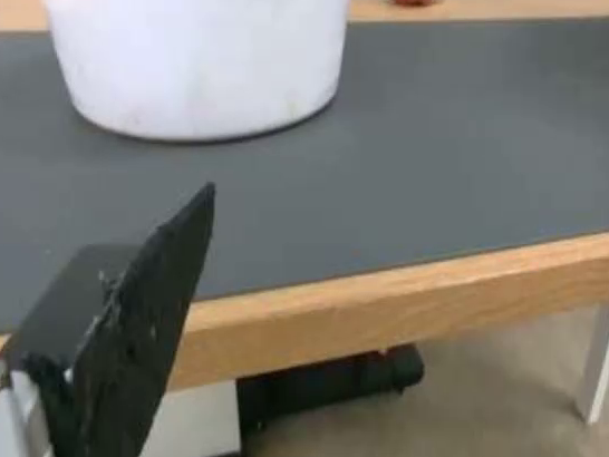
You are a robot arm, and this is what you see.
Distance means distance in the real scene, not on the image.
The straight-line distance between the point at (583, 171) and the point at (37, 234) is 31 centimeters.
The straight-line distance between the point at (315, 132) and the point at (99, 192) is 13 centimeters.
The straight-line distance between the point at (296, 127) and the point at (162, 135) is 9 centimeters.
The picture puts the point at (37, 234) at a depth of 28 centimeters.
The estimated depth of the point at (162, 135) from the camera is 34 centimeters.
Relative to the camera, the point at (296, 127) is deeper than the point at (583, 171) by 5 centimeters.
Of the point at (315, 132) and the point at (99, 192), the more distant from the viewpoint is the point at (315, 132).
